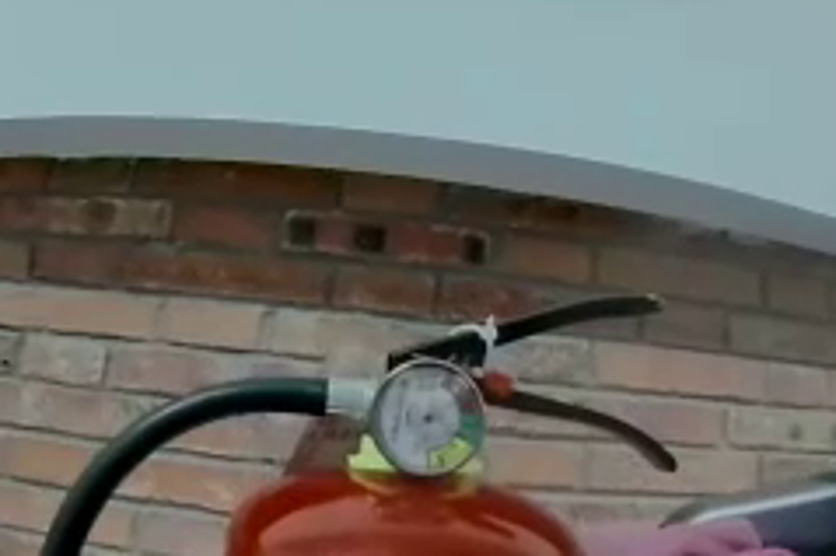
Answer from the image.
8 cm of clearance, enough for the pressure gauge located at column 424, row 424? yep
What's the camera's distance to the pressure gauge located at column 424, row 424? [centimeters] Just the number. 16.3
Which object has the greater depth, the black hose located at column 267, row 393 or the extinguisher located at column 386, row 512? black hose
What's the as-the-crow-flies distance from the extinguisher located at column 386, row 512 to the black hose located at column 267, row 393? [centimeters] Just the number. 6.1
